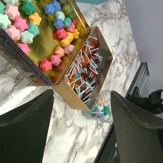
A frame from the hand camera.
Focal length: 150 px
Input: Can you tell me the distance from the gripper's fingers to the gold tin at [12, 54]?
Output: I'd put it at 13.5 centimeters.
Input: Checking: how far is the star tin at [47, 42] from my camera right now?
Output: Looks like 30.2 centimeters.
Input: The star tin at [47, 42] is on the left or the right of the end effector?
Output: Going by the photo, left.
